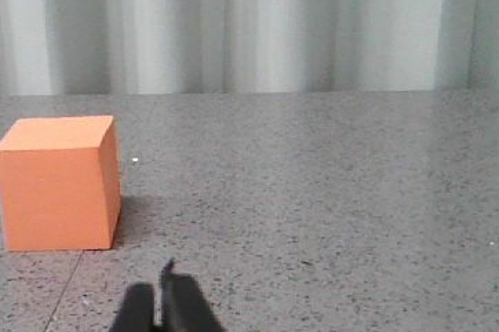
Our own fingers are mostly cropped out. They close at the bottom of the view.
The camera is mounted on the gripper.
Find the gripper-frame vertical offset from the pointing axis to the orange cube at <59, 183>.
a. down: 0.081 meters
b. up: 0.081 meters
a. down: 0.081 meters
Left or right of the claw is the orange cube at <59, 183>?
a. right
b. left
b. left
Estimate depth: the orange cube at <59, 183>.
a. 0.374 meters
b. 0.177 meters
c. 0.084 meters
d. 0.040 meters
a. 0.374 meters
